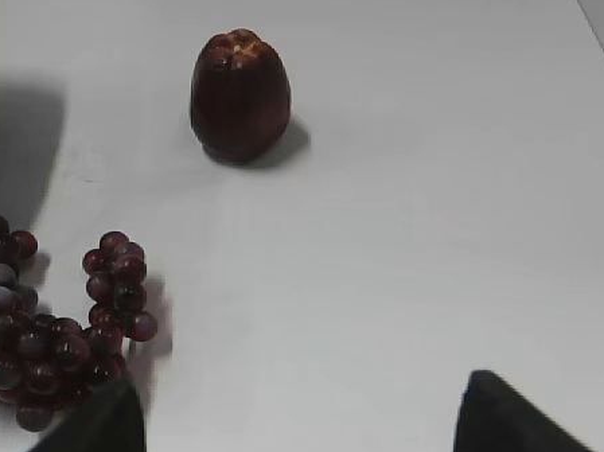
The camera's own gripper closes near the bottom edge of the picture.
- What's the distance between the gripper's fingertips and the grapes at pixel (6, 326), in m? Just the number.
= 0.251
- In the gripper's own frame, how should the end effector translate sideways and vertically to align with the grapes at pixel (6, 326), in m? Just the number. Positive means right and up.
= -0.142, -0.076
